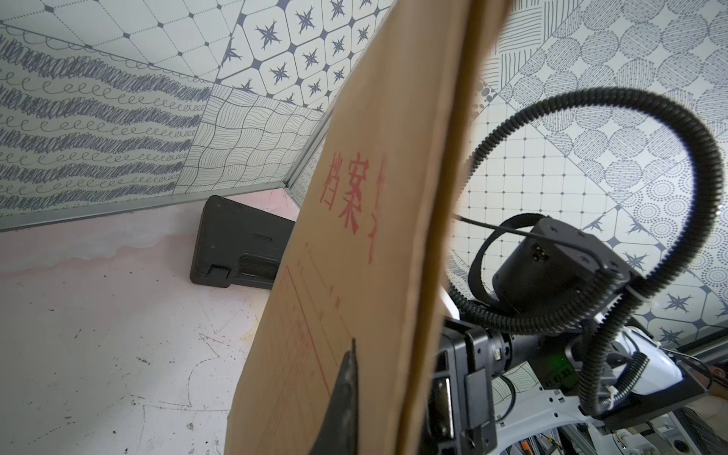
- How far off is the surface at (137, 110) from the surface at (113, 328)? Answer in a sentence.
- The real-world distance between the surface at (113, 328) and the surface at (137, 110) is approximately 31.4 centimeters.
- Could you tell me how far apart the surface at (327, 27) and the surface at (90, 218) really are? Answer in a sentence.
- The straight-line distance between the surface at (327, 27) and the surface at (90, 218) is 58.0 centimeters.
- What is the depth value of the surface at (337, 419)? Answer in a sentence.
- The distance between the lens and the surface at (337, 419) is 6.4 centimeters.
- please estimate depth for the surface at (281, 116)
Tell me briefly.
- The depth of the surface at (281, 116) is 67.7 centimeters.
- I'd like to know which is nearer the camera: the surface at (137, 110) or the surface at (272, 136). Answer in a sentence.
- Of the surface at (137, 110) and the surface at (272, 136), the shallower in depth is the surface at (137, 110).
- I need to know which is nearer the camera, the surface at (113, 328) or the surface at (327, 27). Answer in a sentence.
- Of the surface at (113, 328) and the surface at (327, 27), the camera is closer to the surface at (113, 328).
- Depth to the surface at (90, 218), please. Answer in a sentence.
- The camera is separated from the surface at (90, 218) by 44.4 centimeters.
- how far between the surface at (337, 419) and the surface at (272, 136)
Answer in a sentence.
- From the surface at (337, 419) to the surface at (272, 136) it is 73.3 centimeters.
